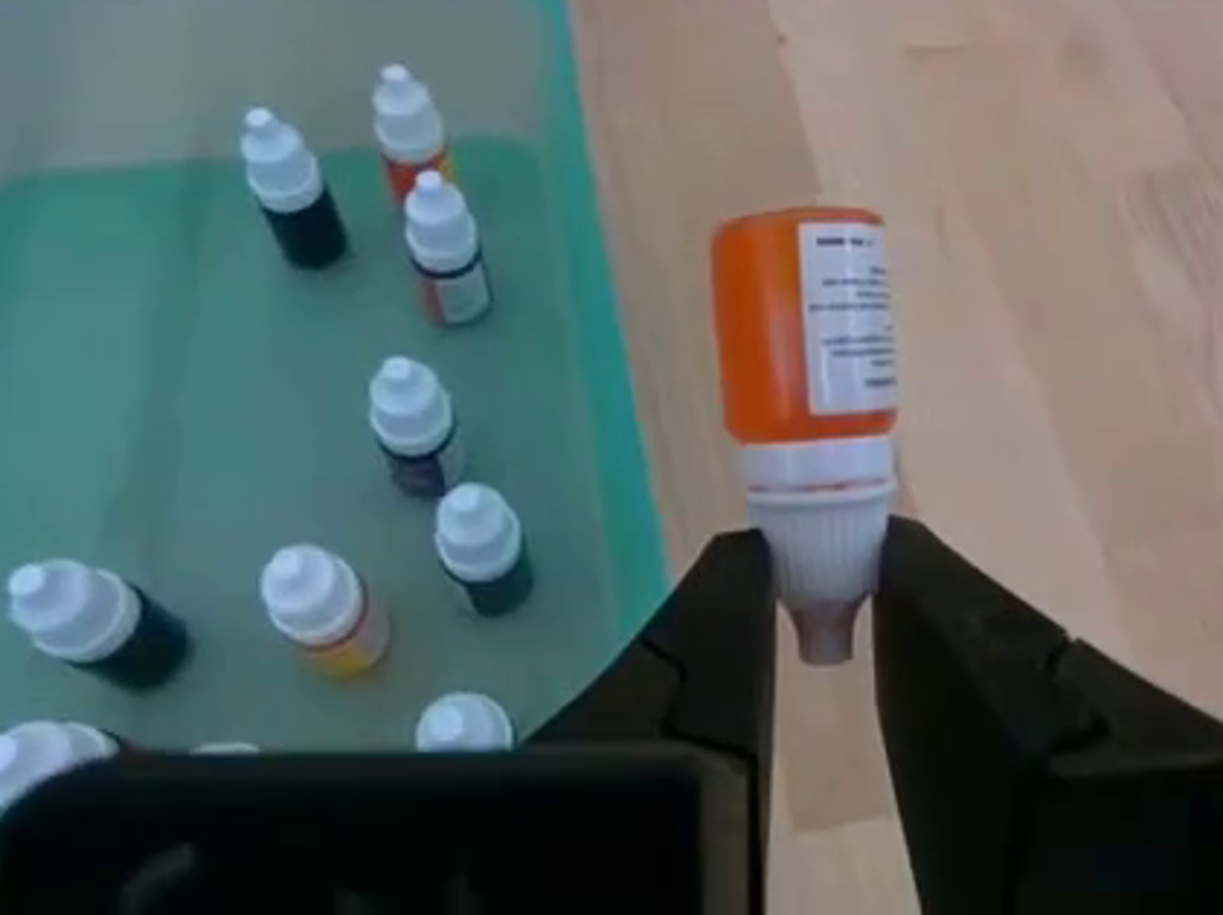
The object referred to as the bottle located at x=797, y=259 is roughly 5 centimetres long.
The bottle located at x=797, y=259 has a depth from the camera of 9 centimetres.
